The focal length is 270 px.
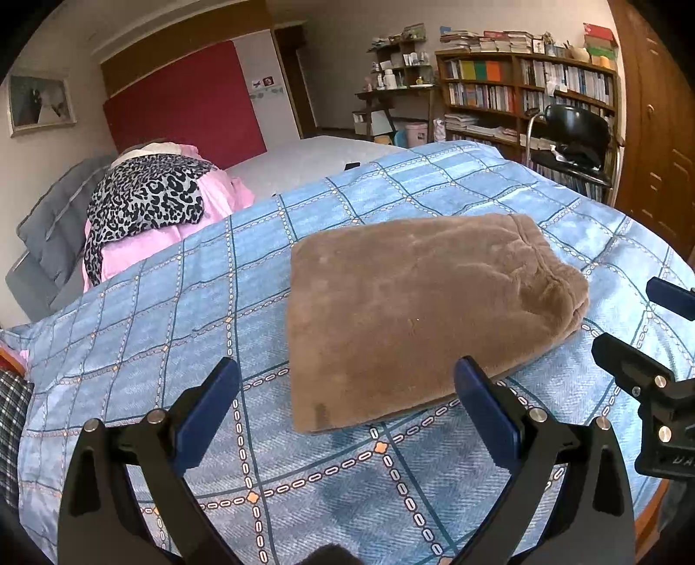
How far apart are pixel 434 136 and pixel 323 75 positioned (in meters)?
2.911

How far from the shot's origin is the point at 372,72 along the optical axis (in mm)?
2520

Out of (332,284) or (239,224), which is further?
(239,224)

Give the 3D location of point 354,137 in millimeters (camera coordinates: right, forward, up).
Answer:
(152, 3537, 2183)

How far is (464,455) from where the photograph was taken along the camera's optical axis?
16.9 centimetres

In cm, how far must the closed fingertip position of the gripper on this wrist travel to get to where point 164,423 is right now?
9.0

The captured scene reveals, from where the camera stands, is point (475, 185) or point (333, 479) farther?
point (475, 185)

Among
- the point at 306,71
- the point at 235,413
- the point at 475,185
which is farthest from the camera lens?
the point at 306,71

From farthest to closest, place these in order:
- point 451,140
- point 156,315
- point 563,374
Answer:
point 451,140, point 156,315, point 563,374

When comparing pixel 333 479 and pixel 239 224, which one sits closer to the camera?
pixel 333 479

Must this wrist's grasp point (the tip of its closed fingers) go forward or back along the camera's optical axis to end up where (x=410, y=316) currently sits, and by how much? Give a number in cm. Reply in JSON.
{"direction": "forward", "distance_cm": 8.8}

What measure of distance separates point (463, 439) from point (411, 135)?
306.2 cm

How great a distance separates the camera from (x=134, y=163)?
91.6cm

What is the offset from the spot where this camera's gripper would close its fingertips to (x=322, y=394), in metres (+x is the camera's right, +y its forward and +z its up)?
(-0.017, 0.064, -0.049)

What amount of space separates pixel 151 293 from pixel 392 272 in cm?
50.4

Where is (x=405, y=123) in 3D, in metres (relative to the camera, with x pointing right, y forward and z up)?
(0.757, 2.818, 2.010)

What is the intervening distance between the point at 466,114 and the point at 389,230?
2.465m

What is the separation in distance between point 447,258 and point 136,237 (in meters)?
1.033

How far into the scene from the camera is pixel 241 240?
0.526 m

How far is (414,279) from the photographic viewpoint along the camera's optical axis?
0.245m

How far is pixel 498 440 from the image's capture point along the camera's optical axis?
64mm

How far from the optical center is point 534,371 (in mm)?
205

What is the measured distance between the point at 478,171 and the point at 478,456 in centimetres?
62.7

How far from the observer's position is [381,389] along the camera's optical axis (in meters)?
0.185

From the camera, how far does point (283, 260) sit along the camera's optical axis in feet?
1.517

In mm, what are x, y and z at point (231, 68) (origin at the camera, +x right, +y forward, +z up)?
(-1363, 2211, 2630)

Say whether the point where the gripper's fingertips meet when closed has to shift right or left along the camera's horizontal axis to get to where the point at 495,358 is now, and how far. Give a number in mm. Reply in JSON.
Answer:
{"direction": "right", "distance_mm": 118}
